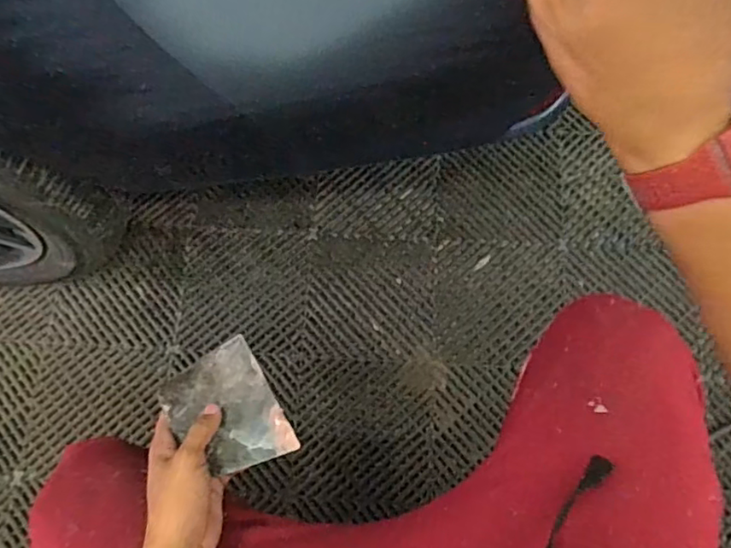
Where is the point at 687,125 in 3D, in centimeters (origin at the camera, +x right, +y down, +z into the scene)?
(14.4, -6.6, 26.5)

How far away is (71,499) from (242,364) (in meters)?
0.195

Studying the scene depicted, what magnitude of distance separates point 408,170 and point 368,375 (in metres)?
0.350

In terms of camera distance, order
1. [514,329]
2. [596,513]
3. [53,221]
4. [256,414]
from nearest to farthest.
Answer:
[596,513] < [256,414] < [53,221] < [514,329]

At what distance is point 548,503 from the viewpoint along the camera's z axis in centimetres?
50.2

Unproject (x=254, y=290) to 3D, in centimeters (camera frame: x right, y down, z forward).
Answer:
(-17.9, 2.7, 94.8)

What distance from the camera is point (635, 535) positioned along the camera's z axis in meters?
0.488

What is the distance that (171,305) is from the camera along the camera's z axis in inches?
37.11

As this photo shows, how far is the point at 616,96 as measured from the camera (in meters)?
0.268

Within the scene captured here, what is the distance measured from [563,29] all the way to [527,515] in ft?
1.303

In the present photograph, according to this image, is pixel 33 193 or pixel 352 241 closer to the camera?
pixel 33 193

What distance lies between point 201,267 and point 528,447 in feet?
2.007

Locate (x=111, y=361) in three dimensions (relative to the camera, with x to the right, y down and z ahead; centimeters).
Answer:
(-39.3, 13.6, 91.7)

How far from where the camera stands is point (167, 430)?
1.834ft

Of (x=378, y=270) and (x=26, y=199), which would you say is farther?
(x=378, y=270)

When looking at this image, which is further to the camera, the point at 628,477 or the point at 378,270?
the point at 378,270

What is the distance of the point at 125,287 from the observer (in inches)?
37.40

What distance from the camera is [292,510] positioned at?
0.846 m

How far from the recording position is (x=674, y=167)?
0.276 m

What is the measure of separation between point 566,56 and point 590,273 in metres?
0.720

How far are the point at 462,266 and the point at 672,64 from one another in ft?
2.290

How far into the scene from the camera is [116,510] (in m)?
0.540

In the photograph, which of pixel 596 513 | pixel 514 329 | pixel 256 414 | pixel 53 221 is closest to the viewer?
pixel 596 513
